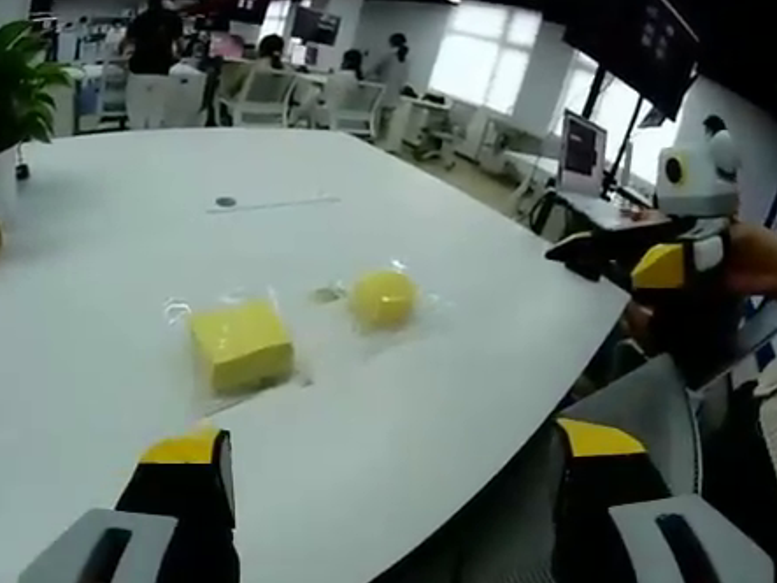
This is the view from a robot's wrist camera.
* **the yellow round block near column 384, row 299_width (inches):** 3.4
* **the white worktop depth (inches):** 13.7
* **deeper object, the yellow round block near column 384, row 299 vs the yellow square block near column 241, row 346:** yellow round block
